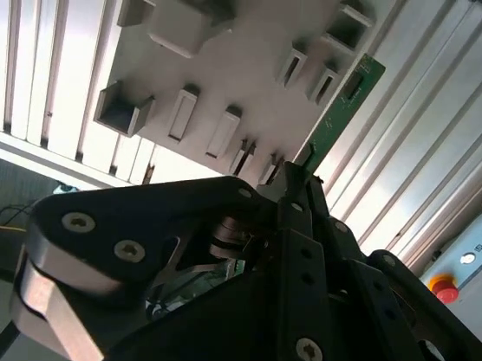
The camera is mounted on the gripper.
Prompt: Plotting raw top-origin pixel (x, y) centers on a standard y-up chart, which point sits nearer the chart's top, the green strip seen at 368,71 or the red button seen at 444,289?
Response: the red button

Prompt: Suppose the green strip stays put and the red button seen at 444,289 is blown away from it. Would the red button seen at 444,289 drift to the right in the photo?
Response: yes

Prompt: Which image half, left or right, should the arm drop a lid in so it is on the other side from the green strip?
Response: left

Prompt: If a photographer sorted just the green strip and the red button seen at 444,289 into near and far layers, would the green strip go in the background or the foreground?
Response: the foreground

